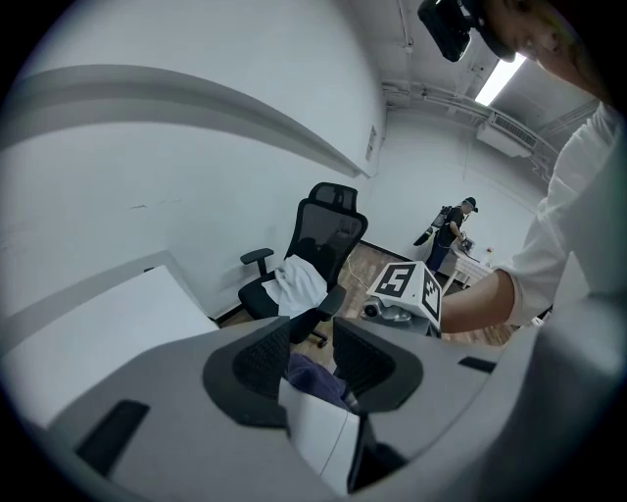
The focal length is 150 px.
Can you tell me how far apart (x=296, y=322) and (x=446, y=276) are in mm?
3387

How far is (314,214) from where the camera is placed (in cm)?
101.2

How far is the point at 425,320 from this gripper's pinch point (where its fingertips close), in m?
0.127

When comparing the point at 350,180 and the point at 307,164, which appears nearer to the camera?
the point at 307,164

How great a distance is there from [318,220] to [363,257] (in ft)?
6.200

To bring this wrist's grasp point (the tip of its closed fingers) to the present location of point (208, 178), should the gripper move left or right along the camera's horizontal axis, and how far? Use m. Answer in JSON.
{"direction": "left", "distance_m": 0.525}

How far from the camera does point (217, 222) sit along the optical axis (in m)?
0.752

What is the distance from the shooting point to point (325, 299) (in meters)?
0.766

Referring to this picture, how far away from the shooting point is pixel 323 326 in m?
1.341

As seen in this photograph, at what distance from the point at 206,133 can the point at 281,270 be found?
90.2 centimetres

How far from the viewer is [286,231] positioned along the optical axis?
4.431 ft

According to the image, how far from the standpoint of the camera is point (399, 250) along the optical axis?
2.866m

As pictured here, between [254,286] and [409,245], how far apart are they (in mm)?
3000

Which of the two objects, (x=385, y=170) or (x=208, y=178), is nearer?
(x=208, y=178)

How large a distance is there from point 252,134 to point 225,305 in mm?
1193

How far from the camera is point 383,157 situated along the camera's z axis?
97.40 inches

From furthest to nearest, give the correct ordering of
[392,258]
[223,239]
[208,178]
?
[392,258], [223,239], [208,178]

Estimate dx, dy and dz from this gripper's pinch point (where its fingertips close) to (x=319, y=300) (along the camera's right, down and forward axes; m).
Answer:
(0.035, 0.254, 0.736)

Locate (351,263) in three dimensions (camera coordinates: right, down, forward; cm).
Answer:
(63.3, 24.2, 237.9)

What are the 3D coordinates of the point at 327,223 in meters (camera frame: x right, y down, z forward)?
(0.101, -0.170, 0.976)

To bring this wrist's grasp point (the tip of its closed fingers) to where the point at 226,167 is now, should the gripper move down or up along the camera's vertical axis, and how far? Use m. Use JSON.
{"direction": "up", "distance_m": 0.484}

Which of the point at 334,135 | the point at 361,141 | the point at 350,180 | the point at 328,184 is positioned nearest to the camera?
the point at 328,184

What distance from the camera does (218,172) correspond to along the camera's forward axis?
640 millimetres

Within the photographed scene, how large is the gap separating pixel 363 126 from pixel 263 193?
63.80 inches

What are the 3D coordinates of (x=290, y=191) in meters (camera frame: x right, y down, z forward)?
(-0.182, -0.470, 1.171)

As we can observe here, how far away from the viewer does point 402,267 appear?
0.623 feet

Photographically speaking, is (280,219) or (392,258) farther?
(392,258)
